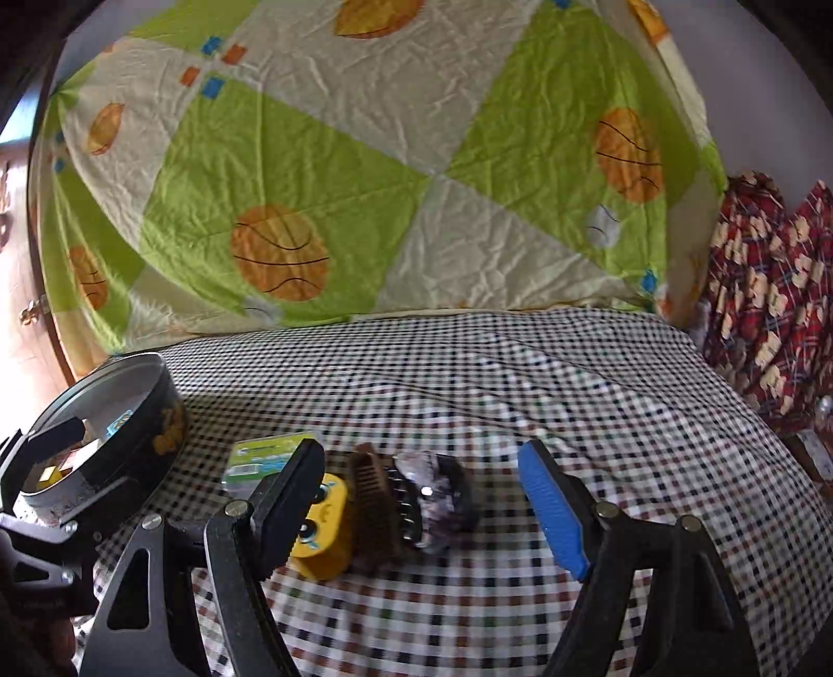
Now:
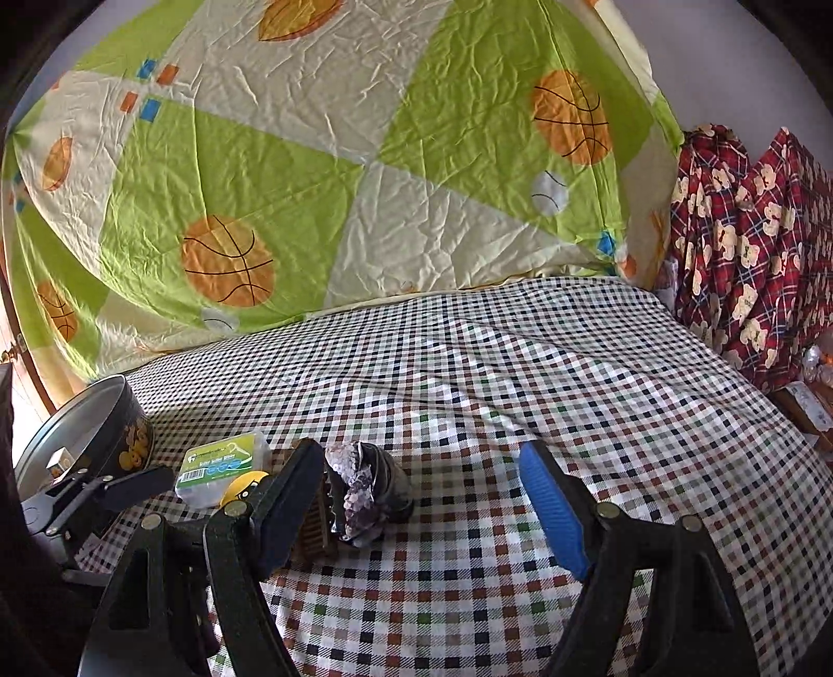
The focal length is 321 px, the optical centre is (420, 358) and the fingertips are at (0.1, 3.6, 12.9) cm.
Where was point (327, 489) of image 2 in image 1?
[398, 496]
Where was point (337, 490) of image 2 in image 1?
[414, 499]
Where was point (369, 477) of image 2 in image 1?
[447, 487]
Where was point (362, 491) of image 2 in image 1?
[441, 500]
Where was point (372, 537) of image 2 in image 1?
[443, 545]
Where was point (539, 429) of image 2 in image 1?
[589, 453]
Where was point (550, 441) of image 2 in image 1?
[600, 465]
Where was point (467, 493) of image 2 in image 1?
[527, 508]
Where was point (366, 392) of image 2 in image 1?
[424, 403]
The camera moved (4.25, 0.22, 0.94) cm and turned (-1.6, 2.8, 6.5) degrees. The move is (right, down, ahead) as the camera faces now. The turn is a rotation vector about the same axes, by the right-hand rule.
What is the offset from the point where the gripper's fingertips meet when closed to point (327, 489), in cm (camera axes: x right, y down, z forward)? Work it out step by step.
In image 1: (398, 496)
Lens distortion: too large to triangulate
Depth: about 17.7 cm
Right of the camera: about -5.6 cm
Down from the camera: about 7.9 cm
From the fingertips = (right, down, depth) - fingertips = (-5.6, 7.9, 17.7) - (0.1, 3.6, 12.9) = (-5.7, 4.3, 4.8) cm
Is that point where the fingertips would close? no
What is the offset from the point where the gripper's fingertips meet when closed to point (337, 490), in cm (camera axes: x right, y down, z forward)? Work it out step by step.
In image 1: (414, 499)
Lens distortion: too large to triangulate
Depth: about 16.5 cm
Right of the camera: about -4.6 cm
Down from the camera: about 7.4 cm
From the fingertips = (right, down, depth) - fingertips = (-4.6, 7.4, 16.5) - (0.1, 3.6, 12.9) = (-4.7, 3.8, 3.6) cm
Is that point where the fingertips would close? no
